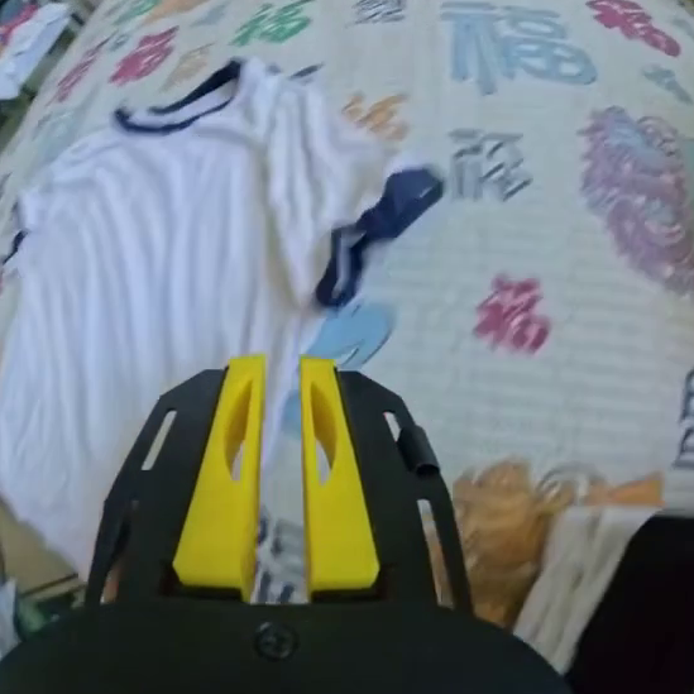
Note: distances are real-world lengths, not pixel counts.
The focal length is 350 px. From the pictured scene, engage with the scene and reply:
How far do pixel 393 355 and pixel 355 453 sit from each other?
0.347ft

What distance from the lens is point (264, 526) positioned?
185 mm

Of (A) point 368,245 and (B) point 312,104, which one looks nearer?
(A) point 368,245

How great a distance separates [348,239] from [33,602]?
1.738 ft

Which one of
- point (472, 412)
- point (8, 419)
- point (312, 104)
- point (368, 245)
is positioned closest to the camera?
point (472, 412)

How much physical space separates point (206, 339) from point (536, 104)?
0.27 m

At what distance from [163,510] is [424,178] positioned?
0.656 feet

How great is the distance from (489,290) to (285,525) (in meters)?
0.17

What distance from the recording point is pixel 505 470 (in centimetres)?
16.0

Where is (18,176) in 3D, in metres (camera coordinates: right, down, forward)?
(-0.491, -0.281, 0.359)

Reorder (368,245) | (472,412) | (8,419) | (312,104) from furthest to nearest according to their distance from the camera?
1. (8,419)
2. (312,104)
3. (368,245)
4. (472,412)

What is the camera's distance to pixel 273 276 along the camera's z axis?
0.21 metres

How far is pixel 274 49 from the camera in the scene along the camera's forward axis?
0.25 metres

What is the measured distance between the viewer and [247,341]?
0.20 metres

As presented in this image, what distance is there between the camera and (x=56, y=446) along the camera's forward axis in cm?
23.5

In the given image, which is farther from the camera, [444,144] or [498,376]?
[444,144]

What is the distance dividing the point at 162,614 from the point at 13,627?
0.47 meters

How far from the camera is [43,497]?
0.23m

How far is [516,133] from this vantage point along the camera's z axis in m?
0.19

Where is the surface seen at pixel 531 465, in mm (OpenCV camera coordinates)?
(92, 56, 158)

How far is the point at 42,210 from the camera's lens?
0.31 m

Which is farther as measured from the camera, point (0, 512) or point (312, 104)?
point (0, 512)

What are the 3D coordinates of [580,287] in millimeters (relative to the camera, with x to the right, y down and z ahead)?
(124, -32, 168)
